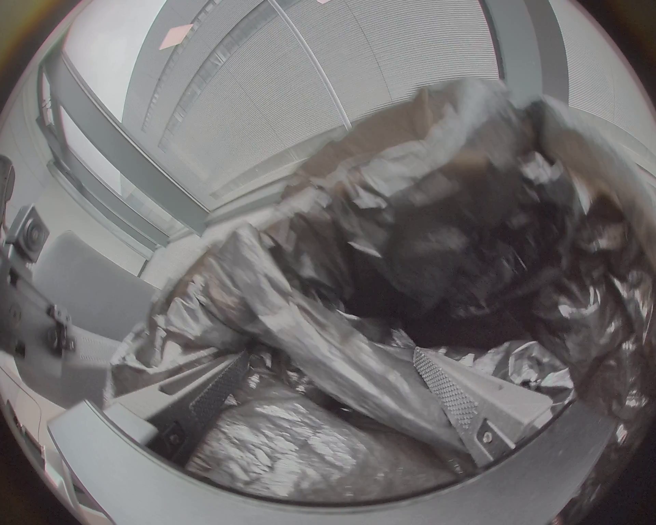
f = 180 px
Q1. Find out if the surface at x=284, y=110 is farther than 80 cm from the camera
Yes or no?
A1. no

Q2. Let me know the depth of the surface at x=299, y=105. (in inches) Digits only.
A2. 13.9

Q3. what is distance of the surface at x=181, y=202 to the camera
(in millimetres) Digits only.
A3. 803

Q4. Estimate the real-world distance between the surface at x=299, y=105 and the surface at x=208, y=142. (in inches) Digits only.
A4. 15.4

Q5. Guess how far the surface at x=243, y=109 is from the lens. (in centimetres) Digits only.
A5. 37.9

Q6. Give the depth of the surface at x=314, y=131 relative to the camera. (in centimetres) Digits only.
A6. 41.6

